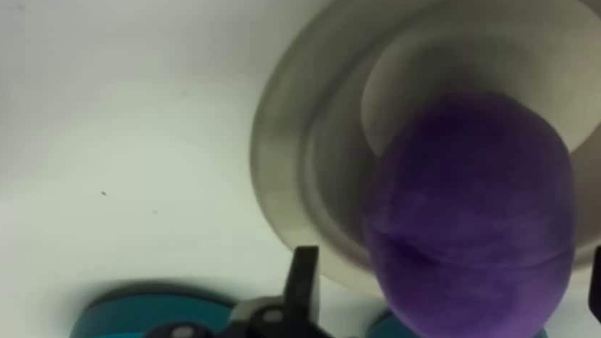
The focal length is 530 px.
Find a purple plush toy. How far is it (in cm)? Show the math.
Position in the image: (471, 202)
Edges: (363, 224), (574, 224)
Size in the image = 574 - 363 = 211 px
True size ≈ 6.1 cm
Depth = focal length × true size / size in the image = 530 × 6.1 / 211 = 15.3 cm
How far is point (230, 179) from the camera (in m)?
0.21
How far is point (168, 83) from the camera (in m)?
0.18
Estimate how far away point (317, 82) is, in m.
0.14
